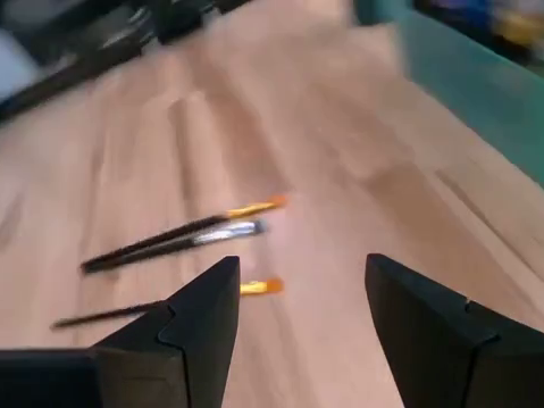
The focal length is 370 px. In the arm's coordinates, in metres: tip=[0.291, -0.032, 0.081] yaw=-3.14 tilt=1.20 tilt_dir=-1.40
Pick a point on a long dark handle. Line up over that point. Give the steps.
Long dark handle: pixel (212, 221)
Spot straight below the gripper: (374, 382)
Gap right in the image ≈ -0.096 m
Gap up in the image ≈ 0.127 m
Image right, in the arm's axes = (cos(yaw), sin(yaw)) = (cos(-3.14), sin(-3.14)) = (-1.000, -0.002)
Image up, in the arm's axes = (-sin(yaw), cos(yaw)) = (0.002, -1.000)
Move = gap right × image right + gap up × image up = -0.096 × (-1.000, -0.002) + 0.127 × (0.002, -1.000) = (0.096, -0.127) m
New position = tip + move = (0.291, -0.032) + (0.096, -0.127) = (0.387, -0.159) m
Distance to move = √(0.096² + (-0.127)²) = 0.159 m
Lined up already (within 0.02 m)? 0.159 ≥ 0.02, so no
